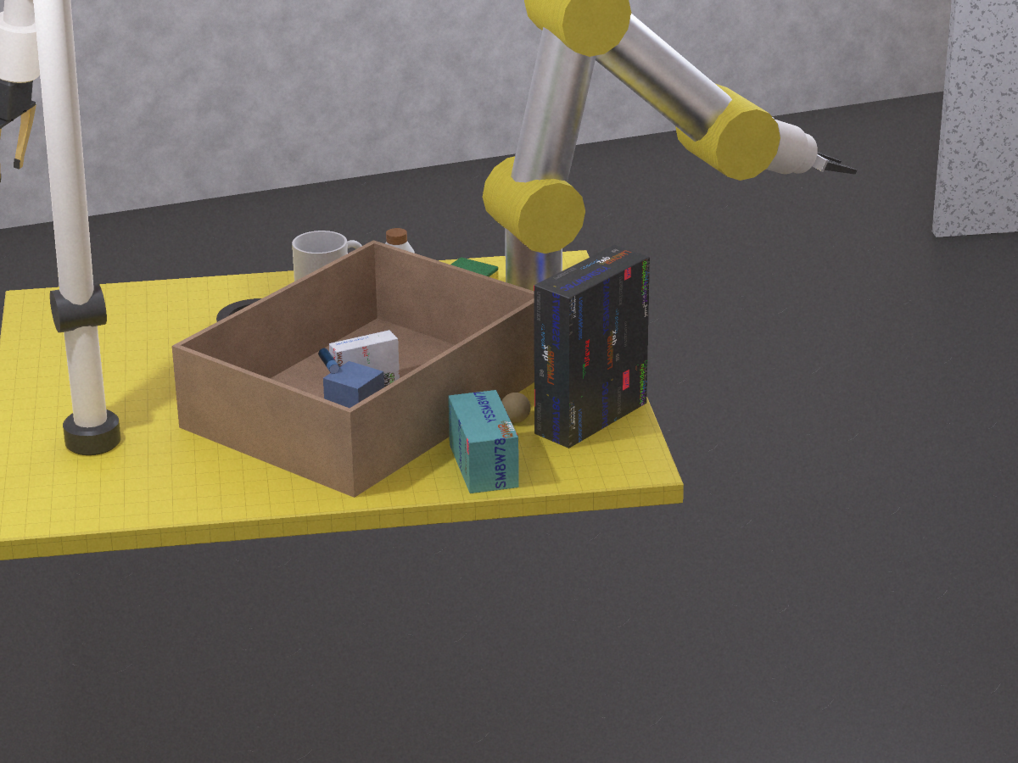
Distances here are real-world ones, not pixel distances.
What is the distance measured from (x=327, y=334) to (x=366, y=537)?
1333 millimetres

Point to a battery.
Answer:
[328, 360]

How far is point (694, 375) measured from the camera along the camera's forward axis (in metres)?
5.017

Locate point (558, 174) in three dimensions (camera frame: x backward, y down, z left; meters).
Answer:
(-3.127, -0.284, -0.068)

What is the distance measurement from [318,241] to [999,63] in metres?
2.663

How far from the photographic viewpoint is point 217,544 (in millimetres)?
4420

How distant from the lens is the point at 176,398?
9.684ft

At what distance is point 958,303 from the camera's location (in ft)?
17.453

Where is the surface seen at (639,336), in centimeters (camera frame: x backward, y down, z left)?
(-295.4, -5.9, -16.9)

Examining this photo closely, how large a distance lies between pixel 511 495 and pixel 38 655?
1578 millimetres

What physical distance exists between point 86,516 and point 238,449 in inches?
9.06

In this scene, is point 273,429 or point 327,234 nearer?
point 273,429

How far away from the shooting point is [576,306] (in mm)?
2828

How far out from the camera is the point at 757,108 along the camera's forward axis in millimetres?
3153

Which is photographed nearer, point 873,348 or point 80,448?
point 80,448

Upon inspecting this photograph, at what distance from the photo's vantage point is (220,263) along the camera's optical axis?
18.223 feet

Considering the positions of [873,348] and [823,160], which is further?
[873,348]

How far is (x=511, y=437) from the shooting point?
109.95 inches
